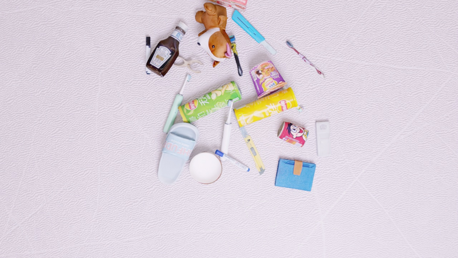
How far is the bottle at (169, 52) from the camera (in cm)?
112.4
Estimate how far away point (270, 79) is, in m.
1.06
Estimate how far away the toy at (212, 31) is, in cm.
109.3
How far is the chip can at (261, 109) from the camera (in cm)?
112.2
